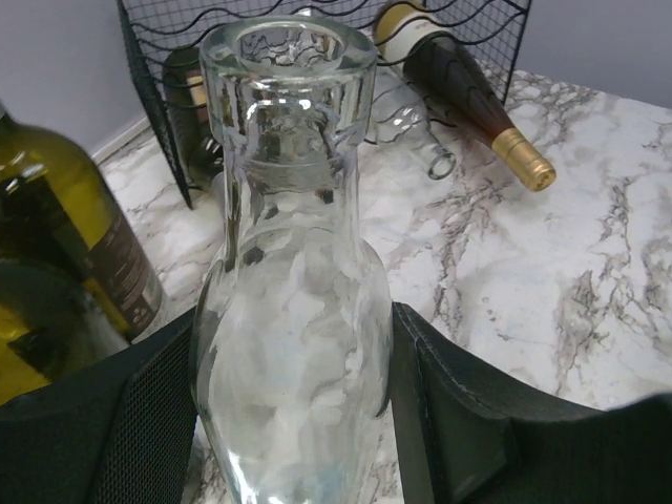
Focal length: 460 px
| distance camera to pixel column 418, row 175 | 48.8cm |
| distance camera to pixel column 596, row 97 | 57.3cm |
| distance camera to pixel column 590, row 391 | 33.6cm |
